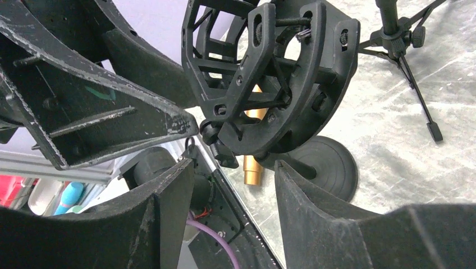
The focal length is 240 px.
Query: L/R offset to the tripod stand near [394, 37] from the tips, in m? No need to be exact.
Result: Approximately 0.17 meters to the right.
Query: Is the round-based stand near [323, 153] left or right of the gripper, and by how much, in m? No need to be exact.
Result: About 0.11 meters to the right, I think.
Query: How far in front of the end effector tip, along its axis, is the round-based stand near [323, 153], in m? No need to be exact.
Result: Around 0.11 meters forward.
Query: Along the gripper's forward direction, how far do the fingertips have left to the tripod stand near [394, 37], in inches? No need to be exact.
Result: Approx. 6 inches.
